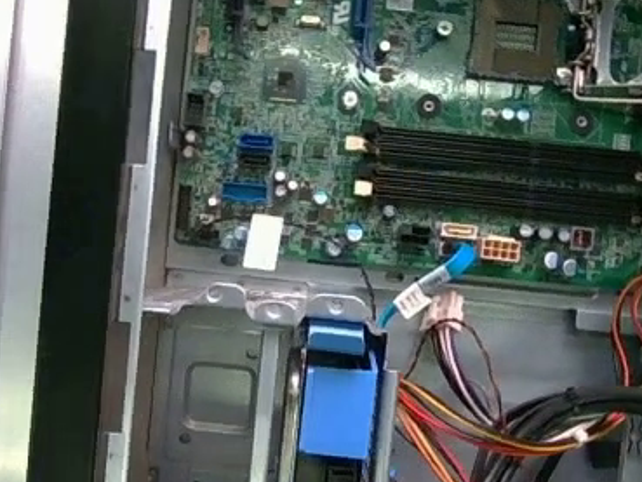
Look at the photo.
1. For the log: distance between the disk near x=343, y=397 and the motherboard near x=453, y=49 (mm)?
211
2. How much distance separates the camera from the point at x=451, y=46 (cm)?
34.9
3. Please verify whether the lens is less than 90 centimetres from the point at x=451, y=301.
Yep
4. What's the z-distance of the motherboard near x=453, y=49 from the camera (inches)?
13.7
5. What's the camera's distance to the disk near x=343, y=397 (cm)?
20.2
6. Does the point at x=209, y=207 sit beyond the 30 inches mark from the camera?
Nope
